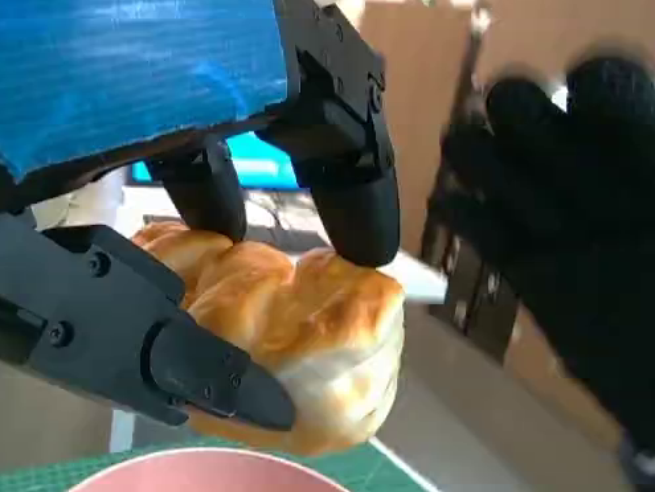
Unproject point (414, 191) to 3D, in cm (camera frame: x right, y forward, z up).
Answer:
(51.1, 309.9, 32.2)

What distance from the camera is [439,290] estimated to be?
1140 millimetres

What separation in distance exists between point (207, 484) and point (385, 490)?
21.9cm

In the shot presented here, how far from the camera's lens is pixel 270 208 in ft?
3.839

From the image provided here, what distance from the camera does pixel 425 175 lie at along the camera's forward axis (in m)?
3.077

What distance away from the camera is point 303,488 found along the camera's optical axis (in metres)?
0.325

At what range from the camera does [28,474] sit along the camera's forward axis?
39.3 cm

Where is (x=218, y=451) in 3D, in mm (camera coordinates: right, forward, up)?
(-69, 325, -131)

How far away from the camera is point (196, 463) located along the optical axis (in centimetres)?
32.0

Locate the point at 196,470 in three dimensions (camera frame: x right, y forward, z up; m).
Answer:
(-0.083, 0.320, -0.142)

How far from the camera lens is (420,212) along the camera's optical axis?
309.4 centimetres

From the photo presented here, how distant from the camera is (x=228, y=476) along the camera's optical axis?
0.326 meters

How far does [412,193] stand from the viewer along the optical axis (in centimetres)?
310.2
